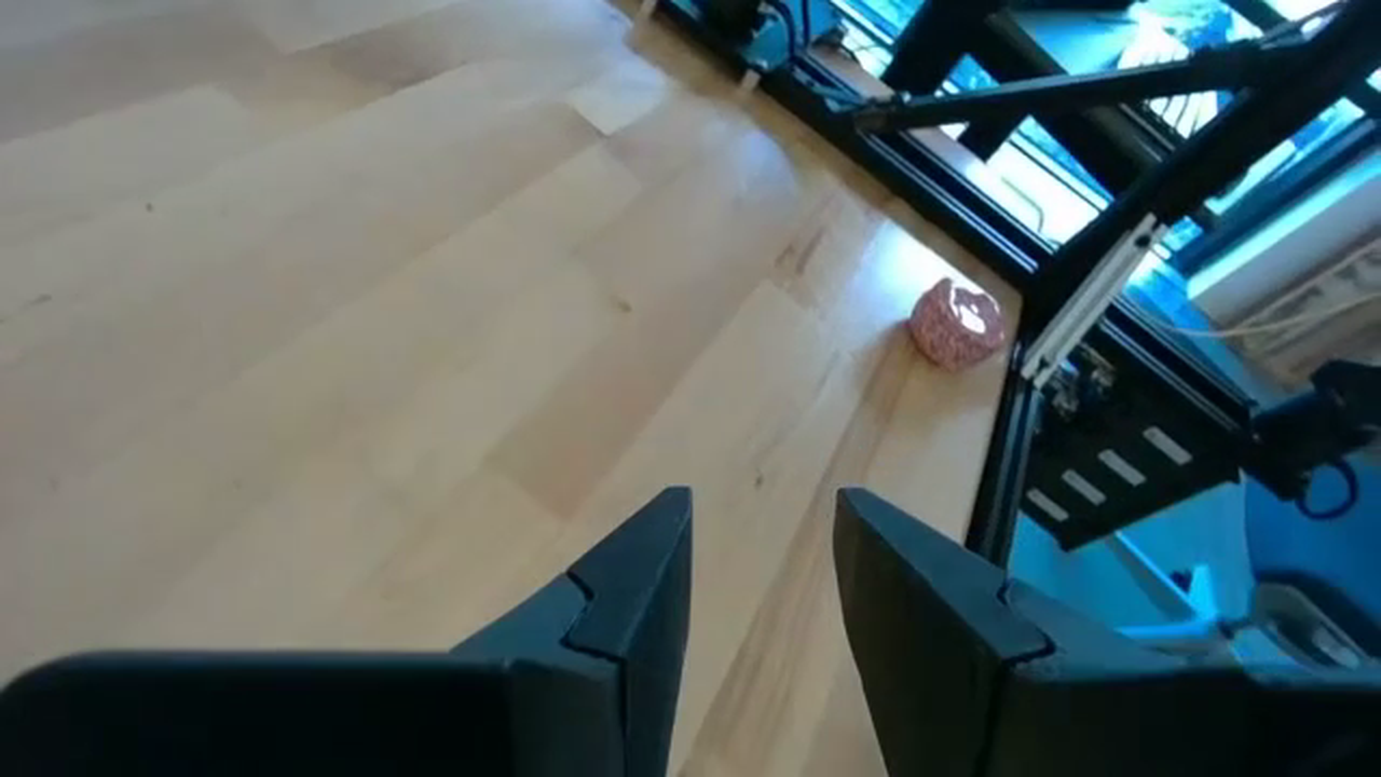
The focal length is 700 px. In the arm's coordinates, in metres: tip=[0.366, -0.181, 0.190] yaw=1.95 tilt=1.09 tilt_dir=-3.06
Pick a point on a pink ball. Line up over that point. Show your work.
Pink ball: at (959, 324)
Going straight down, the gripper lands at: (465, 748)
Error right in the image ≈ 0.264 m
Error up in the image ≈ 0.276 m
Image right, in the arm's axes = (cos(yaw), sin(yaw)) = (cos(1.95), sin(1.95)) = (-0.370, 0.929)
Image up, in the arm's axes = (-sin(yaw), cos(yaw)) = (-0.929, -0.370)
Move = error right · image right + error up · image up = 0.264 · (-0.370, 0.929) + 0.276 · (-0.929, -0.370) = (-0.354, 0.143) m
Target = tip + move = (0.366, -0.181) + (-0.354, 0.143) = (0.012, -0.038) m
Distance to move = √((-0.354)² + 0.143²) = 0.382 m
Lined up to begin with (within 0.02 m)? 0.382 ≥ 0.02, so no
